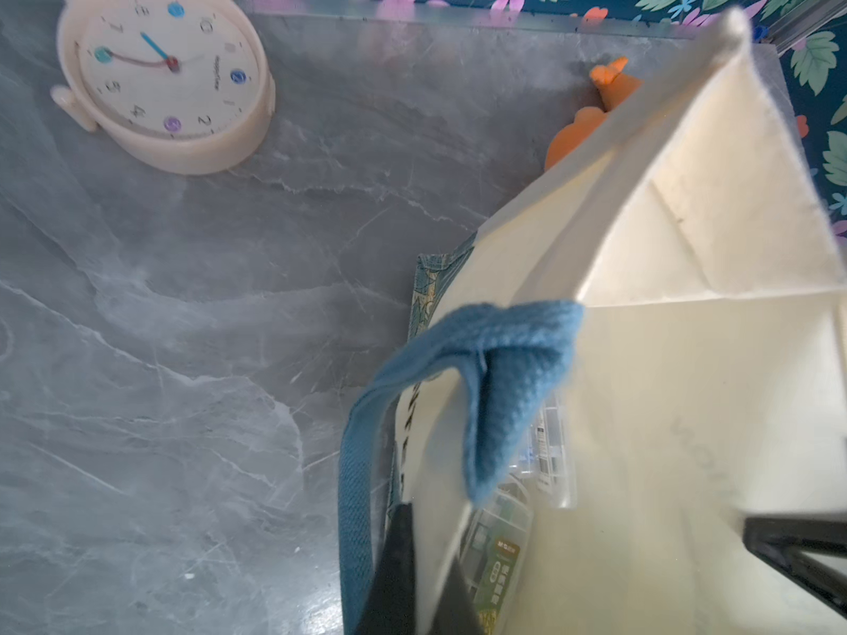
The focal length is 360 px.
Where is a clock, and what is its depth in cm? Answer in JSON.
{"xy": [164, 83], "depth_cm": 24.7}
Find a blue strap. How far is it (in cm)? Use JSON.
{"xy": [511, 374], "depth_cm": 7.7}
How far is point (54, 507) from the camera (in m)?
0.226
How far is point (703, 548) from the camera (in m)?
0.193
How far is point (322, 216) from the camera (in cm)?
29.7
